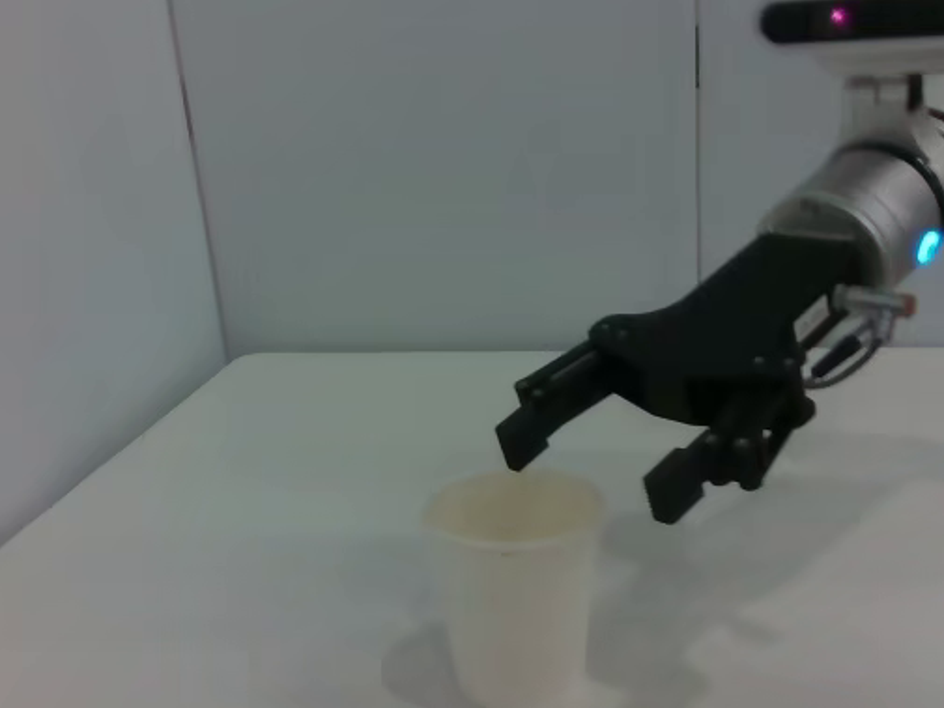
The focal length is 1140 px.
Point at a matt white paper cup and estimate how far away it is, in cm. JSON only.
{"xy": [516, 587], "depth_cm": 42.4}
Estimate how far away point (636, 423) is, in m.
0.748
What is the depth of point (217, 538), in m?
0.633
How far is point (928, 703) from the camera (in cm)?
44.7
